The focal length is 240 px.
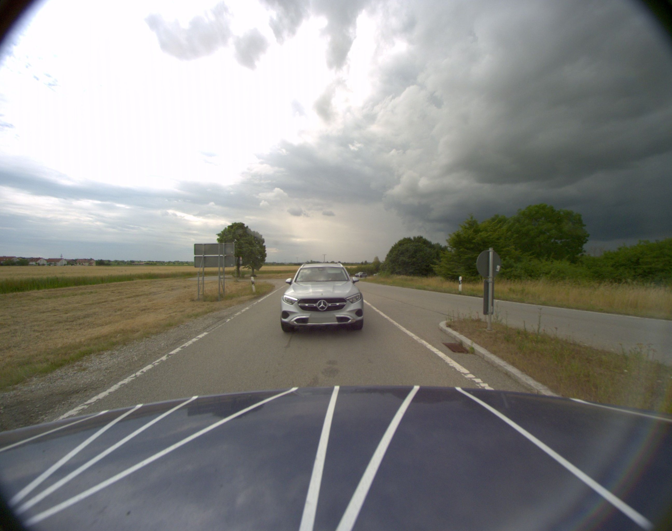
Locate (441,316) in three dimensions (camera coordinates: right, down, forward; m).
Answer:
(3.38, 1.56, 7.68)

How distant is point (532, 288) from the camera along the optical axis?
1394 cm

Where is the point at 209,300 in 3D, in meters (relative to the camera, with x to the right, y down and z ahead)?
(-6.36, 1.61, 11.73)

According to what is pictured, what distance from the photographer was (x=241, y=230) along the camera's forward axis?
35681mm

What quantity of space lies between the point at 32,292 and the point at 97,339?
17.5m

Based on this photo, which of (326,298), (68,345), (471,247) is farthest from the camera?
(471,247)

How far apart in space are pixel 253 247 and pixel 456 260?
27745 mm

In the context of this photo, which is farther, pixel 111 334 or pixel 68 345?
pixel 111 334

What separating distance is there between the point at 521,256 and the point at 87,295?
116 ft

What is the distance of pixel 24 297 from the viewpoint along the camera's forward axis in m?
13.5

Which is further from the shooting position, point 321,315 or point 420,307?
point 420,307

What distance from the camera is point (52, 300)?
42.5 ft

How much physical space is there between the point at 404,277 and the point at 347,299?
30202 mm

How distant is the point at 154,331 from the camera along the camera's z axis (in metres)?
6.34

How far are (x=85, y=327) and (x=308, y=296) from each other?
7.59 metres

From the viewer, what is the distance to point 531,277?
61.7ft

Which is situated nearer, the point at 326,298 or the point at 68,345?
the point at 326,298

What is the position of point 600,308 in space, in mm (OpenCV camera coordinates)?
(10822, 1680, 9715)

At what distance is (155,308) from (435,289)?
1592 cm

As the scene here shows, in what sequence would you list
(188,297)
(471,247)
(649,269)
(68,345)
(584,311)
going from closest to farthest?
(68,345) → (584,311) → (188,297) → (649,269) → (471,247)

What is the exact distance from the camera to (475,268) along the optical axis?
24.0 meters

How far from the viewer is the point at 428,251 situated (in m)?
39.8

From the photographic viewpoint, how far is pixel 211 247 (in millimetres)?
12194
